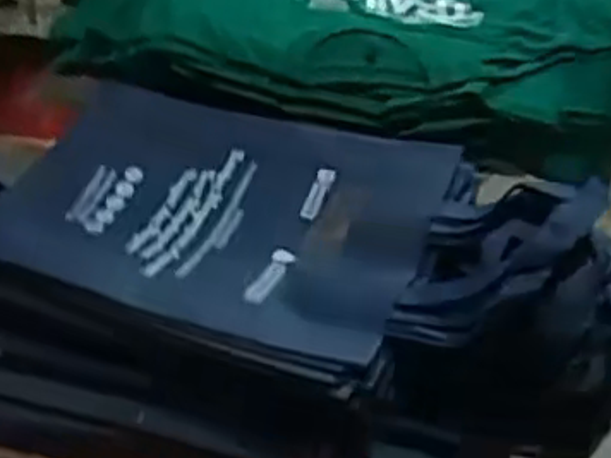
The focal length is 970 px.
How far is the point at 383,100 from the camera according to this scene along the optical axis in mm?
1063

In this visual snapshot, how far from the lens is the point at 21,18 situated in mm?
1306

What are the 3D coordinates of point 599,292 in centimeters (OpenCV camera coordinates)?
(22.3, 4.8, 74.7)

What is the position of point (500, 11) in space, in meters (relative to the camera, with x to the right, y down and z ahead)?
(0.237, -0.265, 1.197)

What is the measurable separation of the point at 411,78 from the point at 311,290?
34.9 cm

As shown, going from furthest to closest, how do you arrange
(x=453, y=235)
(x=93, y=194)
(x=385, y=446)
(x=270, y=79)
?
(x=270, y=79) > (x=93, y=194) > (x=453, y=235) > (x=385, y=446)

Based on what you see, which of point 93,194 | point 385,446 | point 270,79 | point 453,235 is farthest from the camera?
point 270,79

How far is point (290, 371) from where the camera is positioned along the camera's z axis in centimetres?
74.2

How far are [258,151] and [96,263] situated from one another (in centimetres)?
18.6

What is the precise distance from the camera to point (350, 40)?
109.2 centimetres

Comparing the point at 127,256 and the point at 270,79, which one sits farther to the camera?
the point at 270,79

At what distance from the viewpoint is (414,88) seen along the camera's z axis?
1047mm

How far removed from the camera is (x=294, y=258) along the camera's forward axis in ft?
2.747

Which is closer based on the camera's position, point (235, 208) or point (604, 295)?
point (604, 295)

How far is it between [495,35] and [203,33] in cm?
34.1

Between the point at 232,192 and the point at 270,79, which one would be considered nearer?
the point at 232,192

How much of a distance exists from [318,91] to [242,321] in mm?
367

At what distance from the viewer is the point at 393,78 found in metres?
1.062

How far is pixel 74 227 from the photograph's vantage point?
2.888 ft

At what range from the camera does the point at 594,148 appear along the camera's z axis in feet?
3.557

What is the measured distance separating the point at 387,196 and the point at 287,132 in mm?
133

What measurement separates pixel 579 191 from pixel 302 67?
0.402 meters

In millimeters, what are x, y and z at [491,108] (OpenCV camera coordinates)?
(195, -126, 1033)
